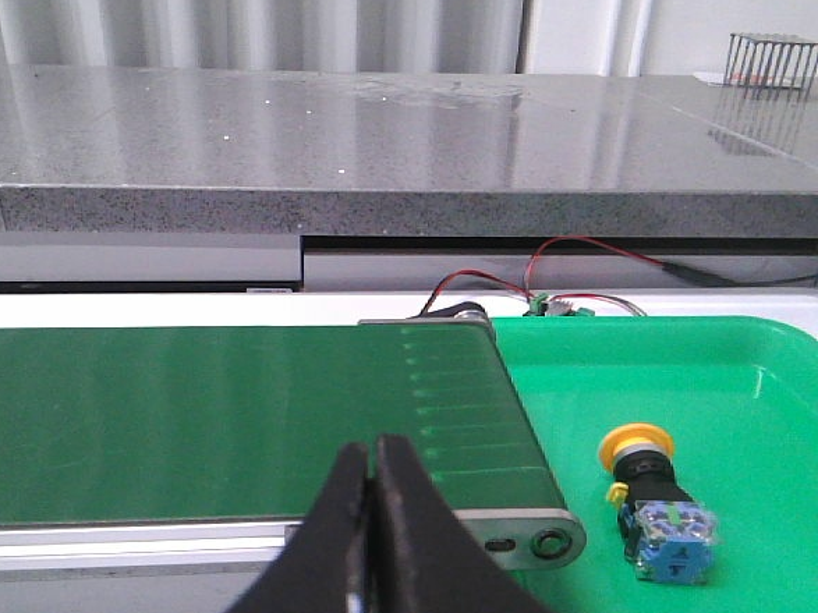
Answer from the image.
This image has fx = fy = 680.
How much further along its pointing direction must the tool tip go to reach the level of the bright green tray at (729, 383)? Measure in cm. 29 cm or so.
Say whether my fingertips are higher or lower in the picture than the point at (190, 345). The fingertips are lower in the picture.
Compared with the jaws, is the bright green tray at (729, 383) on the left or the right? The answer is right.
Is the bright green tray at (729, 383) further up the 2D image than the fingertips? Yes.
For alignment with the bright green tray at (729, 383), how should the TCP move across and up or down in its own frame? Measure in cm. You'd move 23 cm to the right and 13 cm down.
